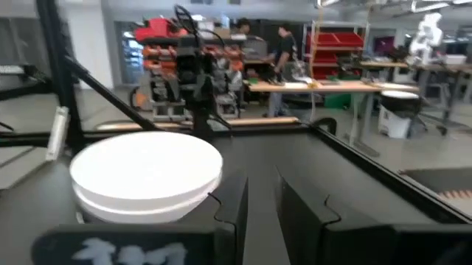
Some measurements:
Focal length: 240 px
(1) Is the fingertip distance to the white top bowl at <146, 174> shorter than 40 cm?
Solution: Yes.
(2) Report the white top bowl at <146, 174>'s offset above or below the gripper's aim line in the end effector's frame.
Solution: Down by 6.5 cm.
